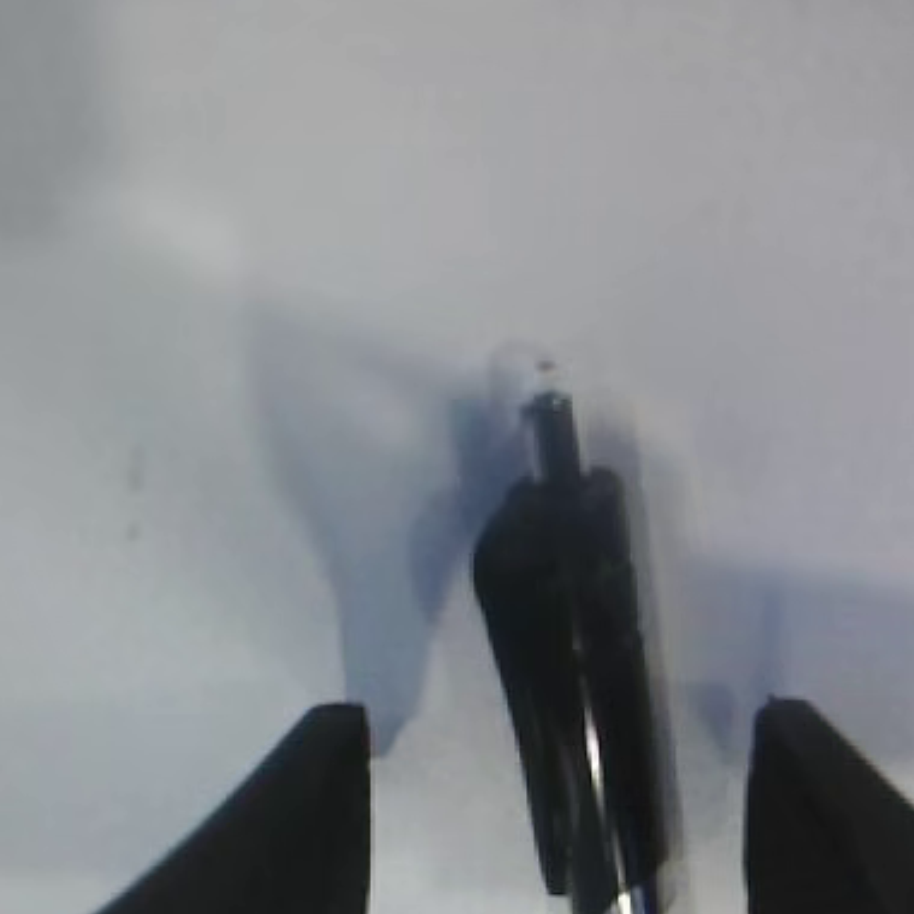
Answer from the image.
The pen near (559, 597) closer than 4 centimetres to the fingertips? yes
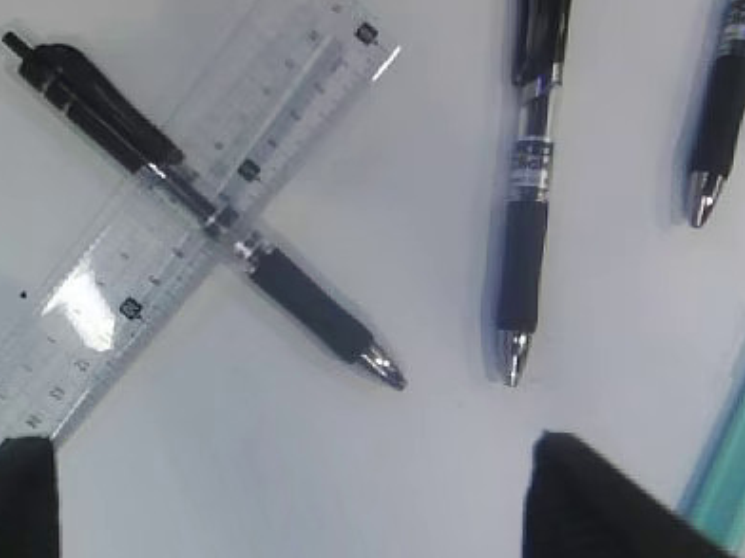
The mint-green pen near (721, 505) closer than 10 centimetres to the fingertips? no
